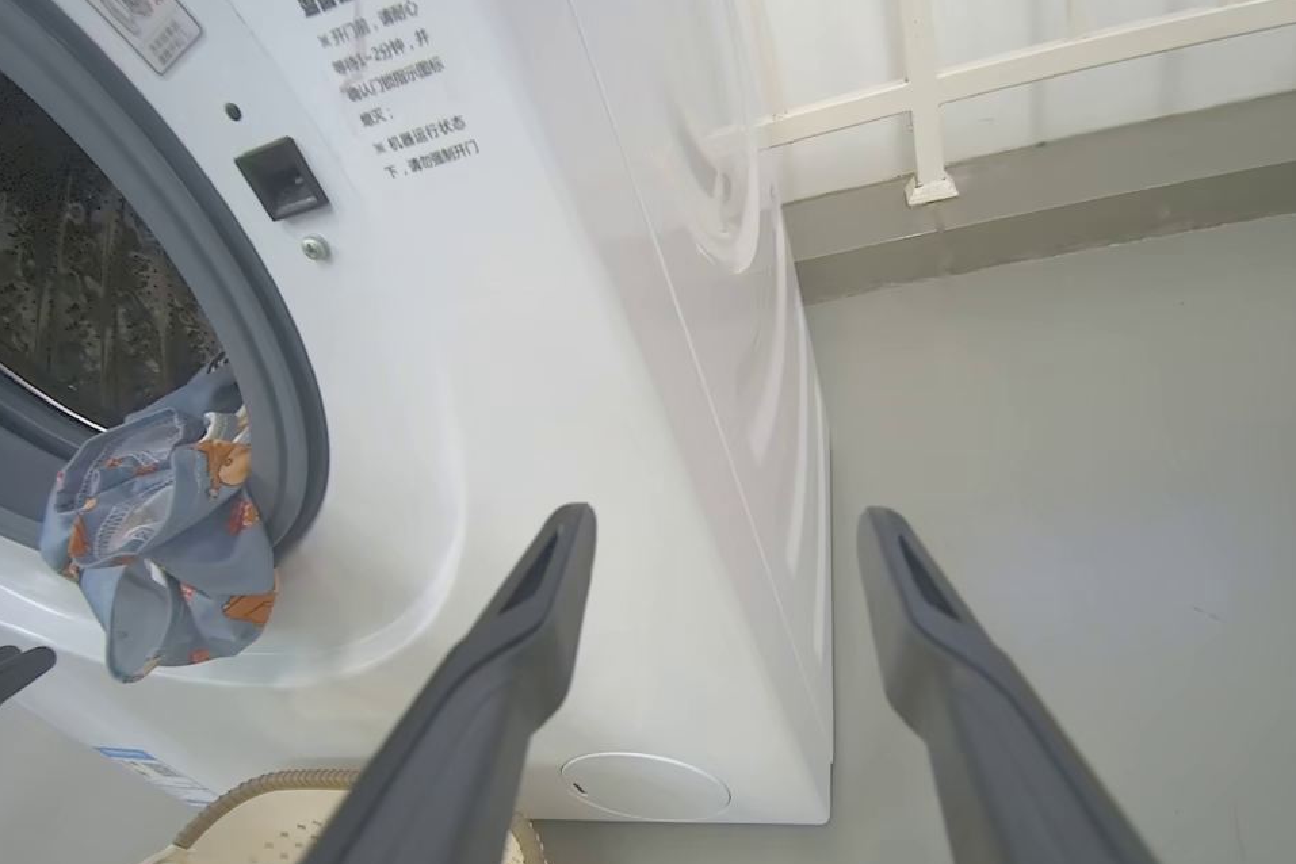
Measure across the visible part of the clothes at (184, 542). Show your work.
True span ≈ 11.2 cm
Opposite edges: (116, 427), (246, 647)
Span in the image = √((246 − 116)² + (647 − 427)²) = 256 px
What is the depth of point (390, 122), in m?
0.148
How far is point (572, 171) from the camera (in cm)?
15.7
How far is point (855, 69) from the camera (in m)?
0.714
